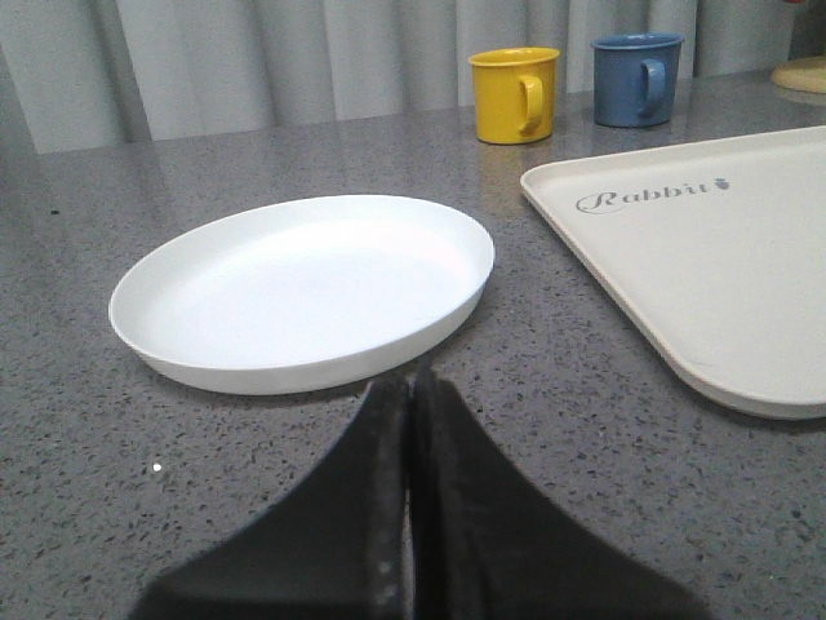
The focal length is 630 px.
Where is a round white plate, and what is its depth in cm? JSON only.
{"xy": [303, 291], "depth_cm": 33.5}
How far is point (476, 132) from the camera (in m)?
0.605
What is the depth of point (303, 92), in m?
0.700
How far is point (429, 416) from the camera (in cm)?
10.4
